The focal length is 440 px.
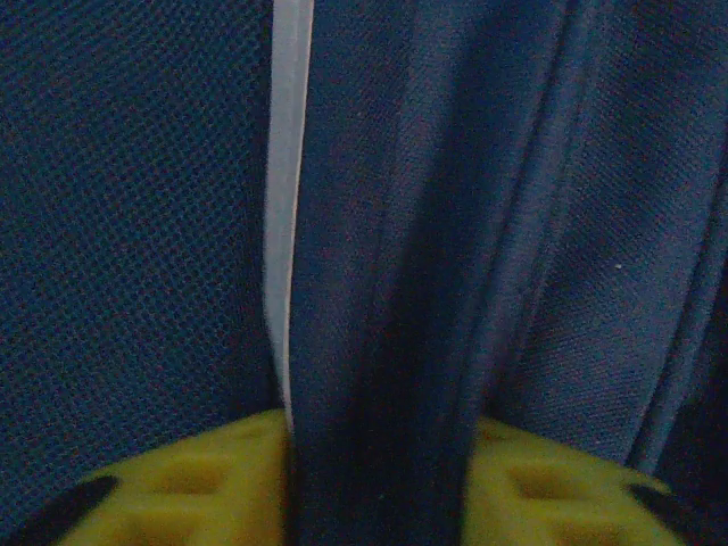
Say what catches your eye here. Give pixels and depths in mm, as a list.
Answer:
- backpack (387, 286): 92 mm

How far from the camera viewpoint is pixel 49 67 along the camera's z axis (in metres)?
0.084

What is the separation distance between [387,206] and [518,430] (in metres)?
0.049

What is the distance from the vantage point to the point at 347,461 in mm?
92

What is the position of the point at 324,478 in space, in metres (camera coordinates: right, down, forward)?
(-0.008, 0.042, 0.089)

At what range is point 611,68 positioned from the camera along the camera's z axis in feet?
0.290

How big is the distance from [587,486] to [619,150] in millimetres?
66

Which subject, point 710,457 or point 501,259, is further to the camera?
point 710,457

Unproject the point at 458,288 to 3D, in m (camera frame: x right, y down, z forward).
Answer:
(0.018, 0.003, 0.085)

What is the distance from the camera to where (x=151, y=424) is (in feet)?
0.291

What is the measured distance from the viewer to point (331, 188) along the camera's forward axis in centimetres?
8.5

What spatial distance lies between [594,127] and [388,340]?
2.39 inches

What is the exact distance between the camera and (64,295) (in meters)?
0.086

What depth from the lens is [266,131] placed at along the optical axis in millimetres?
85

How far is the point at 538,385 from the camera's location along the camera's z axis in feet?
0.302

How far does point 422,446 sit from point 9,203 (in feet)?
0.306
